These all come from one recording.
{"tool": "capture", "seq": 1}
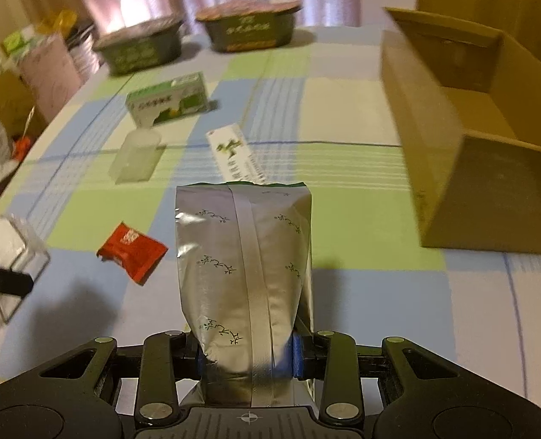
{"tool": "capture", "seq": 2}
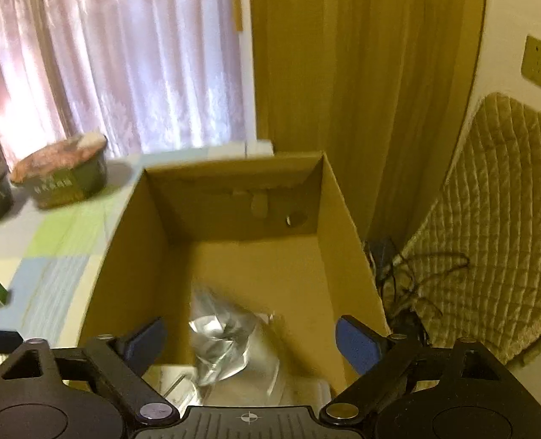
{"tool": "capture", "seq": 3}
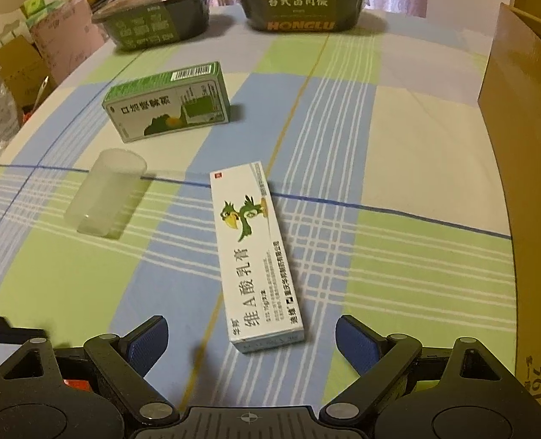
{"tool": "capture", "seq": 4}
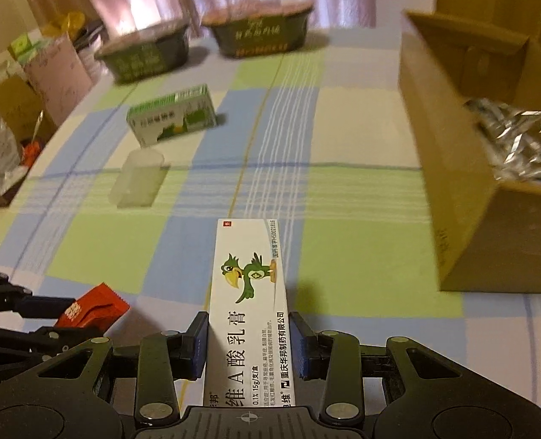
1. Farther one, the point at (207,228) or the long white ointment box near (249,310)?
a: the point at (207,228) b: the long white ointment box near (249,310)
a
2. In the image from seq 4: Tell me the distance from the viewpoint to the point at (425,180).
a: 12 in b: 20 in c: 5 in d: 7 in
a
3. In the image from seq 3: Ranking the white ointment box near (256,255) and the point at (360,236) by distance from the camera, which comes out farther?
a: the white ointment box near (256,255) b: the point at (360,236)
b
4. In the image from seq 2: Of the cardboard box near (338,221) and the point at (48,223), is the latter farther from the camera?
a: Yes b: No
a
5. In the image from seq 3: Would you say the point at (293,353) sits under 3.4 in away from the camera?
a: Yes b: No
b
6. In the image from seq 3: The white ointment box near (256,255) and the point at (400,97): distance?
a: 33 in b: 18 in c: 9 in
c
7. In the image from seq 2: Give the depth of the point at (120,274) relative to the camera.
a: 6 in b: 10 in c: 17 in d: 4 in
b
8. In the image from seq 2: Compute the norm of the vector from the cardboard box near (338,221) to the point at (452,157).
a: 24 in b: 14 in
a
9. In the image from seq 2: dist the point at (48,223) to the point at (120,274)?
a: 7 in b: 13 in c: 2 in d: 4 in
b
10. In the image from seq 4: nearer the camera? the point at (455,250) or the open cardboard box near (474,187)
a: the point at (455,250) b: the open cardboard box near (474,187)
b
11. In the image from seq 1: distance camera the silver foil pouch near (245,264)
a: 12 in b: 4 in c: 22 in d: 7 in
b
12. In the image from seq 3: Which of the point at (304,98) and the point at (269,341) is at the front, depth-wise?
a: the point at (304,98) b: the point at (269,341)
b
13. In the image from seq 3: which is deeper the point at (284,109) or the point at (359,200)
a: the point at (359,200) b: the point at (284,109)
b
